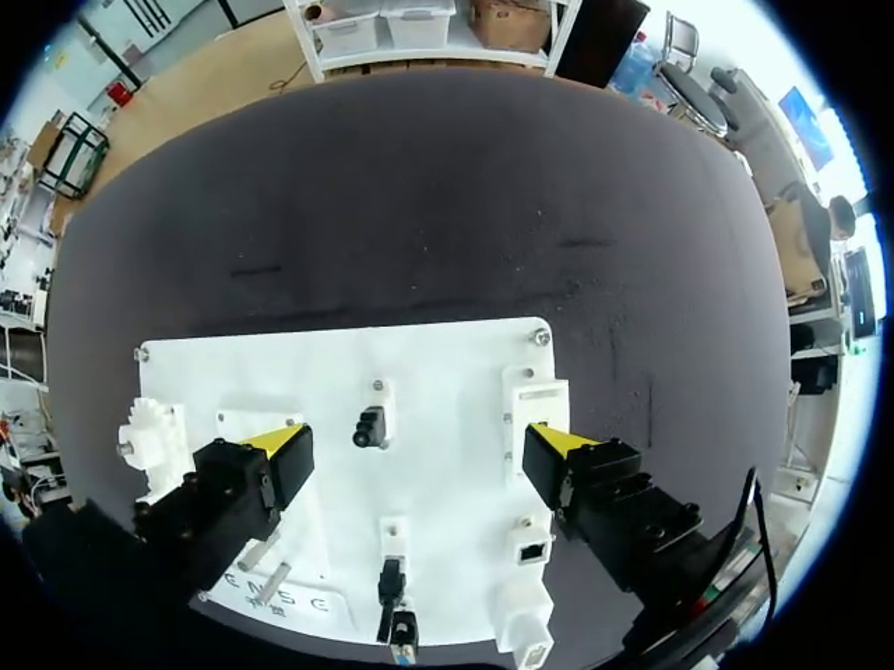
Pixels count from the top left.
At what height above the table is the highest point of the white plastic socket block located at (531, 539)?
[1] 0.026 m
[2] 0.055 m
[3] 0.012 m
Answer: [1] 0.026 m
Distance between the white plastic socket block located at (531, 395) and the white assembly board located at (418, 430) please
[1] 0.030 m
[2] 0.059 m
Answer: [2] 0.059 m
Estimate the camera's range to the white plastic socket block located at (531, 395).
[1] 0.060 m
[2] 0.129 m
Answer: [2] 0.129 m
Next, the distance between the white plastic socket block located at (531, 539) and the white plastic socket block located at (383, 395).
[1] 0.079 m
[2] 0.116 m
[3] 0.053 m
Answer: [2] 0.116 m
